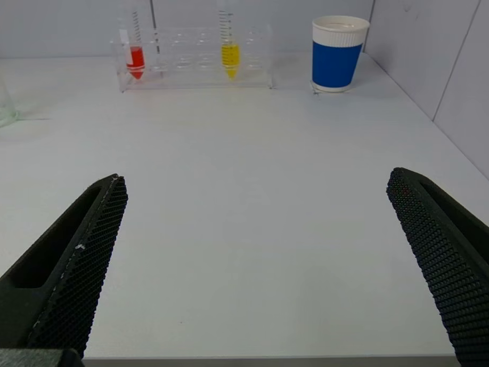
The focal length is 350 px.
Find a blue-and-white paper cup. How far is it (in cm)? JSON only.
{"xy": [340, 31], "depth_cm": 45.2}
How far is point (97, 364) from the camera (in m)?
0.218
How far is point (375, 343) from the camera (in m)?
0.218
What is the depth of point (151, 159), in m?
0.388
